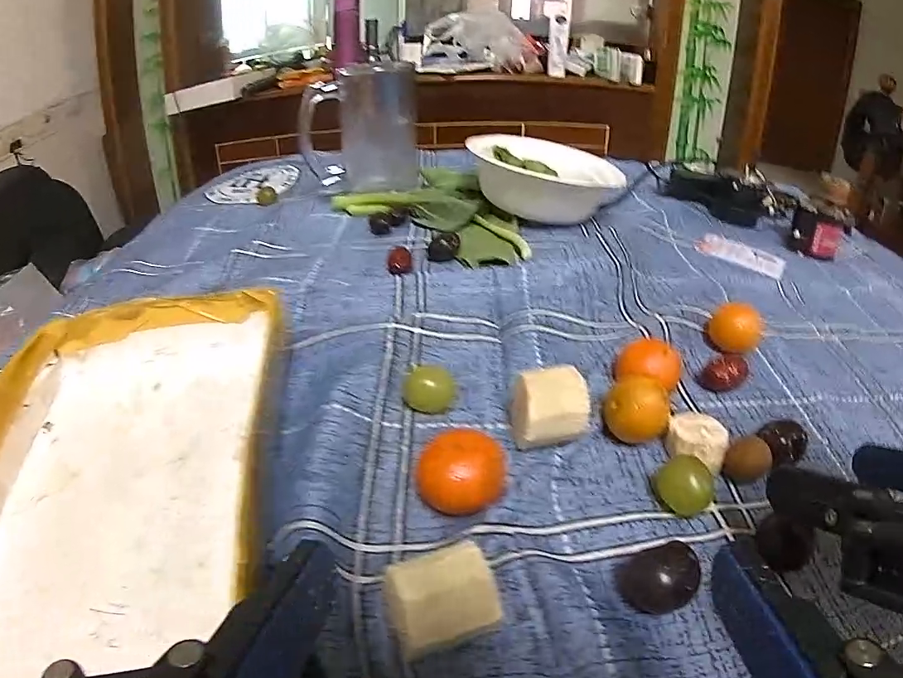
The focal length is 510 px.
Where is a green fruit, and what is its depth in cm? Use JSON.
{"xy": [427, 389], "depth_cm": 24.3}
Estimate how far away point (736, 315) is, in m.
0.297
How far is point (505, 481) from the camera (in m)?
0.218
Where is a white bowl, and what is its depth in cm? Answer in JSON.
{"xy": [533, 198], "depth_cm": 40.8}
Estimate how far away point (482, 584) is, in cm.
15.3
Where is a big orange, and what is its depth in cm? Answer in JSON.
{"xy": [460, 467], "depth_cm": 19.2}
